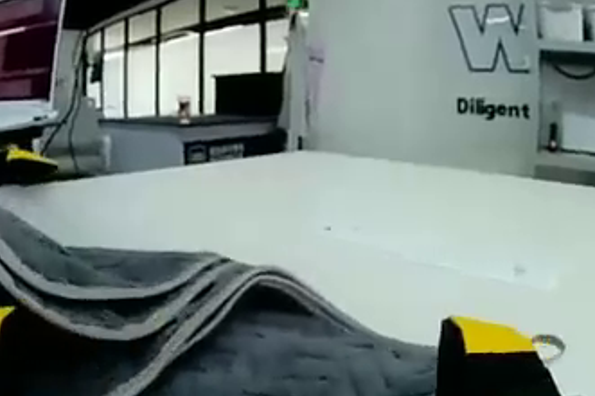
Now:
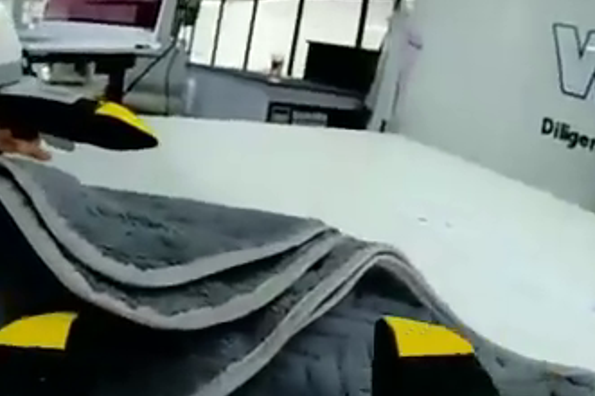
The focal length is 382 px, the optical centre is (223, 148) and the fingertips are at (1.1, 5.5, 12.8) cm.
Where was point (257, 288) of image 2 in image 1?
[147, 320]
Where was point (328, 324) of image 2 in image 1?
[215, 342]
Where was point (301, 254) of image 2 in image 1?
[187, 287]
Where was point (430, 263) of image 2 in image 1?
[329, 271]
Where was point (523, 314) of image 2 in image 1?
[432, 298]
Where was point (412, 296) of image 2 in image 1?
[302, 306]
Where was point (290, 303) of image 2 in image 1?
[171, 331]
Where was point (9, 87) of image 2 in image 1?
out of view
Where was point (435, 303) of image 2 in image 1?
[326, 309]
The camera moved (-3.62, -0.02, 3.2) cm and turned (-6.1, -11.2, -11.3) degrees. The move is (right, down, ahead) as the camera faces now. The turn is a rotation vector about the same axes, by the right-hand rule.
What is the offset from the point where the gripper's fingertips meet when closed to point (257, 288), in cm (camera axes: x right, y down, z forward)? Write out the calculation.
Same point in image 1: (147, 320)
Lens distortion: too large to triangulate
Depth: about 14.2 cm
Right of the camera: about 1.3 cm
Down from the camera: about 5.5 cm
Offset = (right, down, depth) - fingertips = (1.3, 5.5, 14.2) - (1.1, 5.5, 12.8) = (0.2, 0.0, 1.4) cm
Is that point where the fingertips would close? maybe
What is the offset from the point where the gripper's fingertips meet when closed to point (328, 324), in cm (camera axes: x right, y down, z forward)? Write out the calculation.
Same point in image 1: (215, 342)
Lens distortion: too large to triangulate
Depth: about 15.7 cm
Right of the camera: about 4.8 cm
Down from the camera: about 8.1 cm
Offset = (right, down, depth) - fingertips = (4.8, 8.1, 15.7) - (1.1, 5.5, 12.8) = (3.7, 2.6, 2.9) cm
Is that point where the fingertips would close? no
